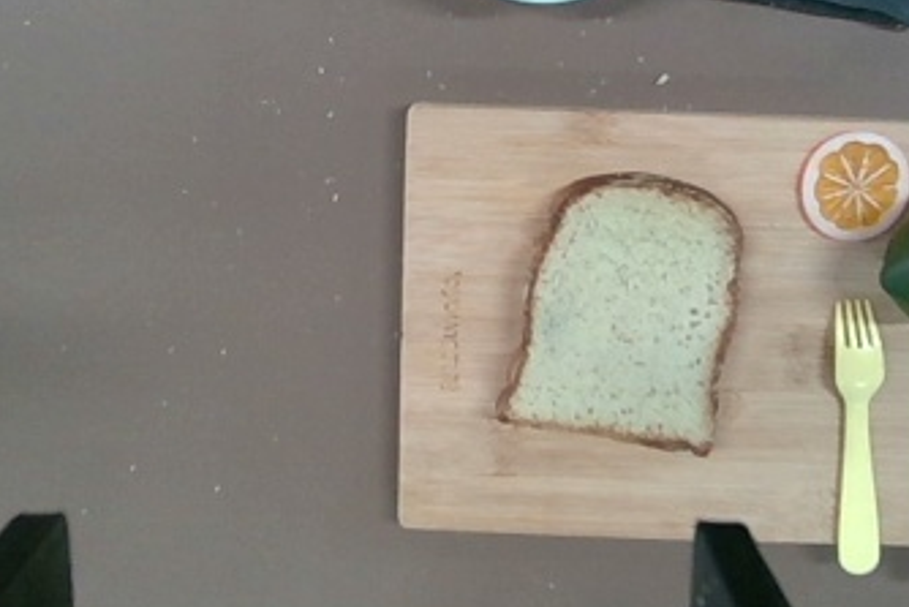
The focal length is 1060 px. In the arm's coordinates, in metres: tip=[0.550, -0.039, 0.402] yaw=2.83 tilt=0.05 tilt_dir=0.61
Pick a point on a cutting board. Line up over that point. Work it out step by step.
Cutting board: pixel (488, 170)
Where the gripper would land: (456, 160)
Offset right in the picture ≈ 0.017 m
Offset up in the picture ≈ -0.005 m
Picture right, in the arm's axes = (cos(yaw), sin(yaw)) = (cos(2.83), sin(2.83)) = (-0.952, 0.307)
Picture up, in the arm's axes = (-sin(yaw), cos(yaw)) = (-0.307, -0.952)
Move = offset right · picture right + offset up · picture up = 0.017 · (-0.952, 0.307) + (-0.005) · (-0.307, -0.952) = (-0.015, 0.010) m
Target = tip + move = (0.550, -0.039) + (-0.015, 0.010) = (0.535, -0.029) m
Length of the move = √((-0.015)² + 0.010²) = 0.018 m
Lined up before moving (within 0.02 m)? 0.018 < 0.02, so yes
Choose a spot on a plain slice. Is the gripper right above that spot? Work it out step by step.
Plain slice: pixel (632, 295)
Where the gripper would land: (456, 160)
Offset right in the picture ≈ 0.090 m
Offset up in the picture ≈ -0.069 m
Picture right, in the arm's axes = (cos(yaw), sin(yaw)) = (cos(2.83), sin(2.83)) = (-0.952, 0.307)
Picture up, in the arm's axes = (-sin(yaw), cos(yaw)) = (-0.307, -0.952)
Move = offset right · picture right + offset up · picture up = 0.090 · (-0.952, 0.307) + (-0.069) · (-0.307, -0.952) = (-0.064, 0.093) m
Target = tip + move = (0.550, -0.039) + (-0.064, 0.093) = (0.486, 0.054) m
Length of the move = √((-0.064)² + 0.093²) = 0.113 m
Lined up (within 0.02 m)? 0.113 ≥ 0.02, so no
